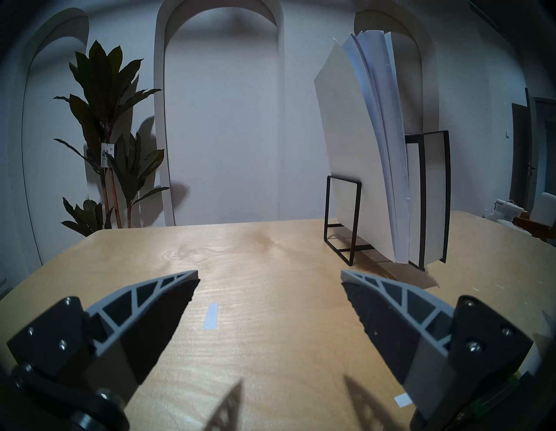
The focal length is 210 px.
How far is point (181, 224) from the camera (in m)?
1.55
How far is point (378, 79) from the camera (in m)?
0.21
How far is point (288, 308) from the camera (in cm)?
24.5
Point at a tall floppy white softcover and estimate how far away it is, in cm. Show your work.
Location: (352, 147)
Edge pixels: (332, 49), (371, 244)
Size in pixels = √((371 - 332)² + (244 - 49)²) = 199 px
Actual size ≈ 28.9 cm
Distance from the camera = focal length × actual size / size in pixels = 210 × 28.9 / 199 = 30.5 cm
